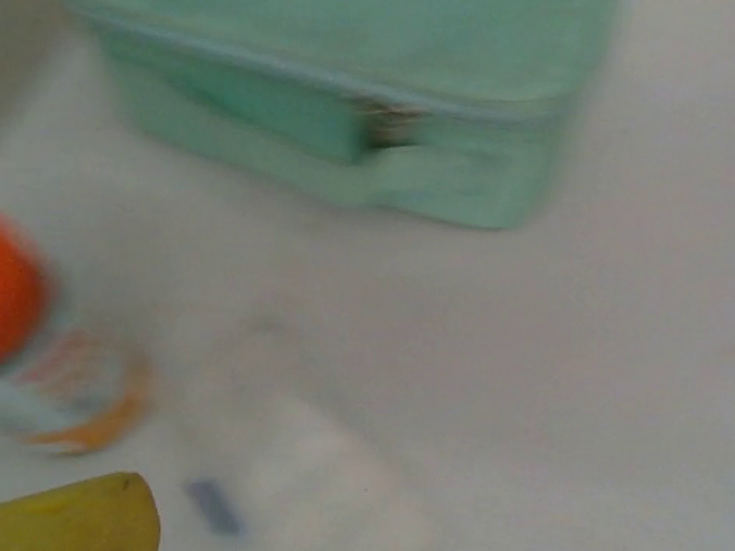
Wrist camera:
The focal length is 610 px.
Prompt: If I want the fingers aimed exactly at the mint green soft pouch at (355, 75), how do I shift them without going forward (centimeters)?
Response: 4.2 centimetres left; 3.7 centimetres up

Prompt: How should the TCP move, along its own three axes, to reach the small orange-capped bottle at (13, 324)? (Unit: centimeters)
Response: 13.4 centimetres left; 2.1 centimetres down; 8.9 centimetres forward

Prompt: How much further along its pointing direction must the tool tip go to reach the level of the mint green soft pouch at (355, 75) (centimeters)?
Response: 19.6 centimetres

